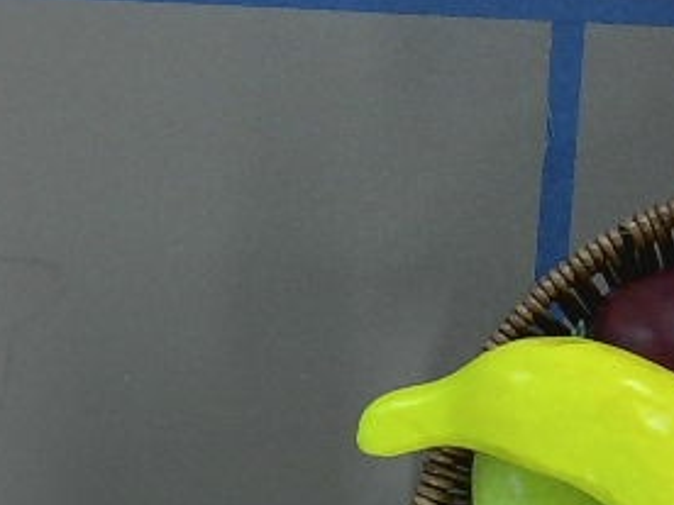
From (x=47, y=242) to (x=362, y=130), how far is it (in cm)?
10.7

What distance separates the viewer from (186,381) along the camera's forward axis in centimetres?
35.8

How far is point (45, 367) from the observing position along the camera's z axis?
0.36m

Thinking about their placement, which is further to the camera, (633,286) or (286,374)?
(286,374)

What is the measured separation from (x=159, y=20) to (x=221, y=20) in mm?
20

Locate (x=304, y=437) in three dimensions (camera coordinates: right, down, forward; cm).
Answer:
(-1.0, 5.8, 35.2)

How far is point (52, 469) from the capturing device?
1.178ft

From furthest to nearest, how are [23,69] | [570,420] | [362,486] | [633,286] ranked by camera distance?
[23,69] → [362,486] → [633,286] → [570,420]

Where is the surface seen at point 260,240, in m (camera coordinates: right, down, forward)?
(-0.024, -0.004, 0.361)

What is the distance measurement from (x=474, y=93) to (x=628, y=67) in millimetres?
48

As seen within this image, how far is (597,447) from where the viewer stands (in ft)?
0.83

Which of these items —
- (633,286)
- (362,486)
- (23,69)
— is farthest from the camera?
(23,69)

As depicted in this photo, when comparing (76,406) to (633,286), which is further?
(76,406)

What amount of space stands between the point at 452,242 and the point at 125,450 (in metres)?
0.12

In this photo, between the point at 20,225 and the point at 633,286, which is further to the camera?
the point at 20,225

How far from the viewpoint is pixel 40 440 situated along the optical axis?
1.183 feet

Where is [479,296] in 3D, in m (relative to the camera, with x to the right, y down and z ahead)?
(0.045, 0.014, 0.351)

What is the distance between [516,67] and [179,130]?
0.356 ft

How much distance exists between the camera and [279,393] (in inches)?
13.95

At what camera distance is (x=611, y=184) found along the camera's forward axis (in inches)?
13.80

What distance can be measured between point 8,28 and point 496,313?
18.2 centimetres

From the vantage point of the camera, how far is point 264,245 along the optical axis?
0.36 metres

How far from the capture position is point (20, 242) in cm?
36.9
